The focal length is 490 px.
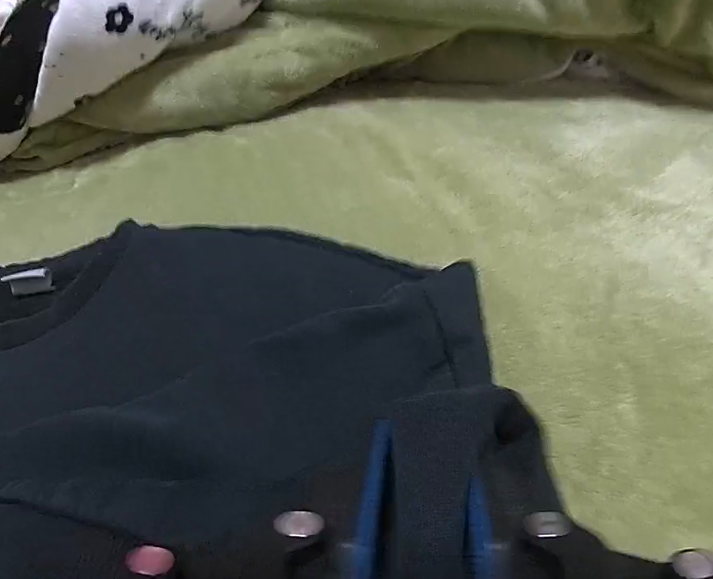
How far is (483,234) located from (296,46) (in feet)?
0.814

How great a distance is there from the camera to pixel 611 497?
5.69 inches

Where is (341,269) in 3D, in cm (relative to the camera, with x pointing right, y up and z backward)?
(-0.7, 1.0, -23.7)

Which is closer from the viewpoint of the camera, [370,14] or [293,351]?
[293,351]

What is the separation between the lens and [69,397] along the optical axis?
7.88 inches

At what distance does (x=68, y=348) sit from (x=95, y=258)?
68 mm

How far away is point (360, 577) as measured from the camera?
2.75 inches

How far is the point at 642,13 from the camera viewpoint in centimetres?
34.6

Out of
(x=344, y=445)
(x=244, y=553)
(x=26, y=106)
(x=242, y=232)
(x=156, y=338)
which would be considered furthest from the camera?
(x=26, y=106)

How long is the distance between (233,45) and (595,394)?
0.395m

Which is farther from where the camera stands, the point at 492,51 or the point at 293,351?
the point at 492,51

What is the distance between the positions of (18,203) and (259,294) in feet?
1.115

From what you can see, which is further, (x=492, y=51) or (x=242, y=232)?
(x=492, y=51)

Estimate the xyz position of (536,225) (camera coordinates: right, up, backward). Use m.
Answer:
(0.101, 0.037, -0.262)

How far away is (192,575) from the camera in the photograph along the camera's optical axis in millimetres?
68

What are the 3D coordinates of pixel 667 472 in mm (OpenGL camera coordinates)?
(114, -68, -146)

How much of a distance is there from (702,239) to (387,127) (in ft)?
0.794

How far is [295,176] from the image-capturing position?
1.085 ft

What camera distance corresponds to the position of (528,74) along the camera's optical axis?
1.427ft

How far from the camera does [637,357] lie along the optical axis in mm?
188

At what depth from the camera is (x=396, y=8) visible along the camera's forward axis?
355mm

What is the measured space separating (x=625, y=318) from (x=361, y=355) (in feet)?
0.413

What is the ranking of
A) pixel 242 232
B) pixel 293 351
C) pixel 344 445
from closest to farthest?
pixel 344 445, pixel 293 351, pixel 242 232
